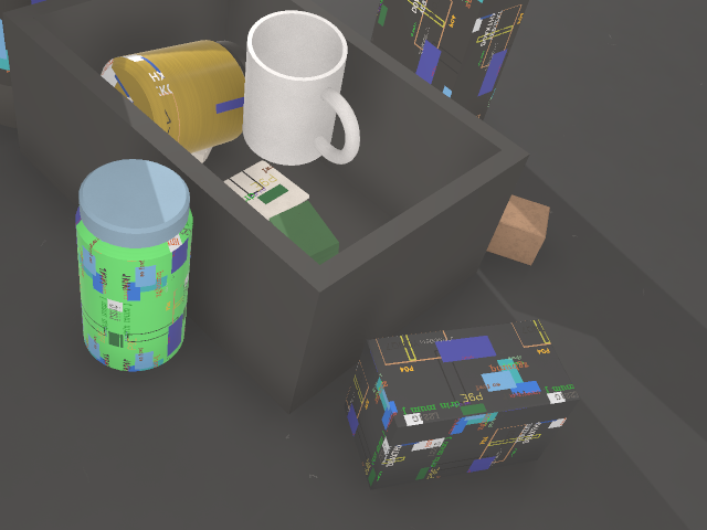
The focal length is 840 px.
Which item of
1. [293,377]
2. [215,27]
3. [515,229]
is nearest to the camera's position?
[293,377]

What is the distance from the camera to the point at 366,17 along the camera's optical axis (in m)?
0.864

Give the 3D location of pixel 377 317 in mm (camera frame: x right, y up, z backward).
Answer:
(15, -34, -535)

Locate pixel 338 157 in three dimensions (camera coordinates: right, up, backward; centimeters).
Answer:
(-1.0, 7.4, -57.7)

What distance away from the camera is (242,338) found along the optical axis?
0.523 meters

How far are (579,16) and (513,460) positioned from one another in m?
0.612

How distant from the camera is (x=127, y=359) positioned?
50.9 centimetres

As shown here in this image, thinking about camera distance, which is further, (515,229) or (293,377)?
(515,229)

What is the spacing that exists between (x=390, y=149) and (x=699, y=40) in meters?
0.538

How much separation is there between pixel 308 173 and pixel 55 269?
0.214 meters

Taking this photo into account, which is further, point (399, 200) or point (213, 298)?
point (399, 200)

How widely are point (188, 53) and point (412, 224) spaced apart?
229mm

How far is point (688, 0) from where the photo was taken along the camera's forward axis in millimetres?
1037

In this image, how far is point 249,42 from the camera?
550mm

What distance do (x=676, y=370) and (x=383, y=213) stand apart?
24.9cm

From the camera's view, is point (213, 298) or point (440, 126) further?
point (440, 126)

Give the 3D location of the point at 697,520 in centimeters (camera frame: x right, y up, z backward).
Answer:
(21.9, -16.3, -53.2)

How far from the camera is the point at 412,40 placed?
2.325ft

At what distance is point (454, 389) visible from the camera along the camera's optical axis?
47.3 centimetres

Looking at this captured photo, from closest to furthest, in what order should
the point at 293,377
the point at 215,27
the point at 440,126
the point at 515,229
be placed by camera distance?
the point at 293,377 → the point at 440,126 → the point at 515,229 → the point at 215,27

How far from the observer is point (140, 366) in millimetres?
516

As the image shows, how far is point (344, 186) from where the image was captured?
2.220 feet

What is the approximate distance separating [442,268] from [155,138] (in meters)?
0.210
